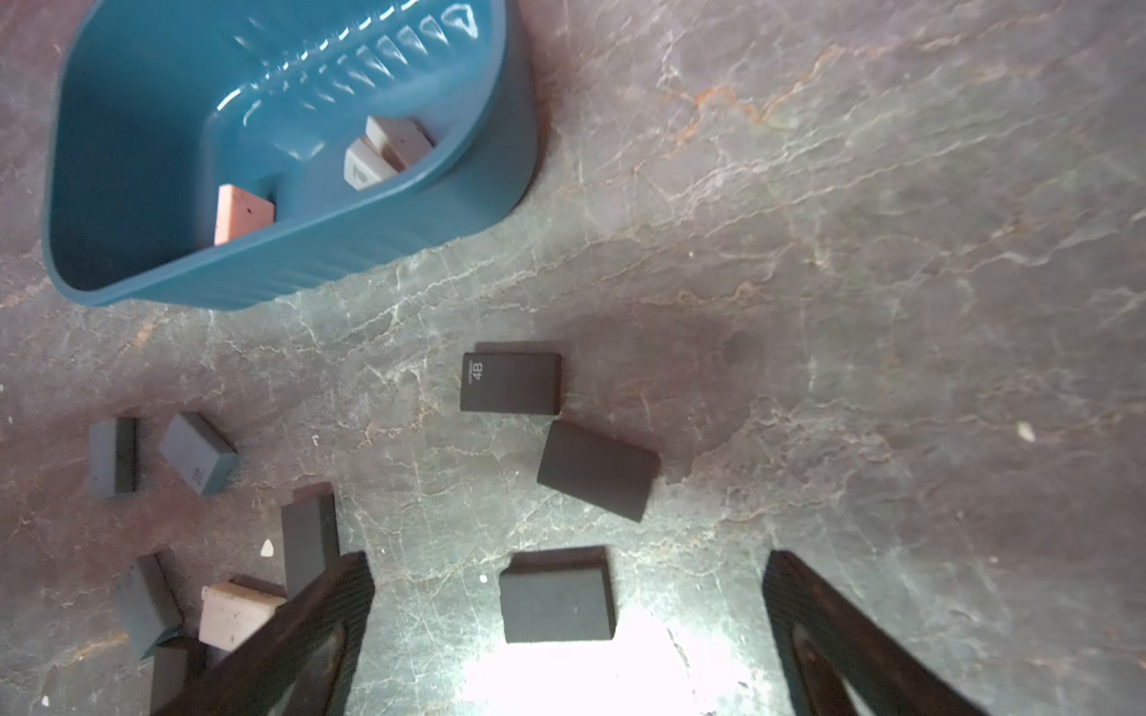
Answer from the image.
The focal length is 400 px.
Which horizontal direction in the frame leads the dark eraser at pixel x=507, y=381 to the pale eraser at pixel x=245, y=215? -> left
Moving the black eraser at pixel x=555, y=598 horizontally to reach the dark teal storage box at pixel x=212, y=93: right or left? -> left
Which way, closer to the camera or farther from it, must the dark teal storage box at pixel x=212, y=93 be carried to arrive at the black eraser at pixel x=555, y=598? -> closer
To put the pale eraser at pixel x=245, y=215 at the black eraser at pixel x=555, y=598, which way in the frame must it move? Answer with up or down. -> down
With respect to the dark teal storage box at pixel x=212, y=93, does the pale eraser at pixel x=245, y=215 appear down or up in the frame? -> down
